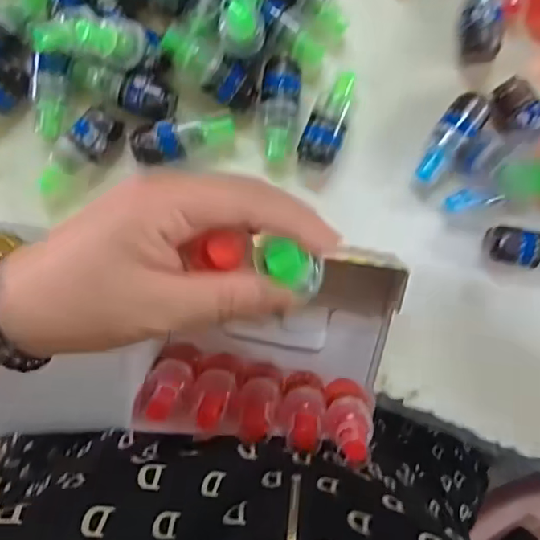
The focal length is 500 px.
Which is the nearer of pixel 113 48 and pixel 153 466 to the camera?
pixel 153 466

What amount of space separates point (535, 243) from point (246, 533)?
0.286 metres

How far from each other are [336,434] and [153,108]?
0.871ft

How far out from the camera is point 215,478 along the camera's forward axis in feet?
0.829

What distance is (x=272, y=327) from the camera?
0.376 m

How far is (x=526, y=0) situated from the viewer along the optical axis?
37.9cm

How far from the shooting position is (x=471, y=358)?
40.3 cm

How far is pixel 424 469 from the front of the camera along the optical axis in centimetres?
45.2

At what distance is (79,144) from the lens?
0.365 meters

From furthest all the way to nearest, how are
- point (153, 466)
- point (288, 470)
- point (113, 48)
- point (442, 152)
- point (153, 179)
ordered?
point (442, 152) → point (113, 48) → point (288, 470) → point (153, 466) → point (153, 179)

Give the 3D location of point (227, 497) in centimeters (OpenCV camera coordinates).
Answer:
(-2.0, 11.1, 25.1)

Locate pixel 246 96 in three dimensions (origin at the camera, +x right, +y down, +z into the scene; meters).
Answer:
(-0.018, -0.131, 0.373)

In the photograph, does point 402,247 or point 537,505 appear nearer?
point 402,247

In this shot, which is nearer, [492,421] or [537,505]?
[492,421]

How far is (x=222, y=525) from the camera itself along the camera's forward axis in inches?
9.36

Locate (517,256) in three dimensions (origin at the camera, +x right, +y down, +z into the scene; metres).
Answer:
(0.187, -0.010, 0.370)

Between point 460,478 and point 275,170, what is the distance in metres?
0.330

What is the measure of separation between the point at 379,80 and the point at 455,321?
204 millimetres

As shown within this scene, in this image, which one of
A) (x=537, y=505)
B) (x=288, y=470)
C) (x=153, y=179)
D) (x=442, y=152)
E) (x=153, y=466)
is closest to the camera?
(x=153, y=179)

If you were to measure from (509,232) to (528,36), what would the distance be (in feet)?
0.547

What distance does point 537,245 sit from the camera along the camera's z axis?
36.9cm

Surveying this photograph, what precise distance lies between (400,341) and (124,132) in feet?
0.891

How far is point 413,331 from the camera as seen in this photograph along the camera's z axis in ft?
1.310
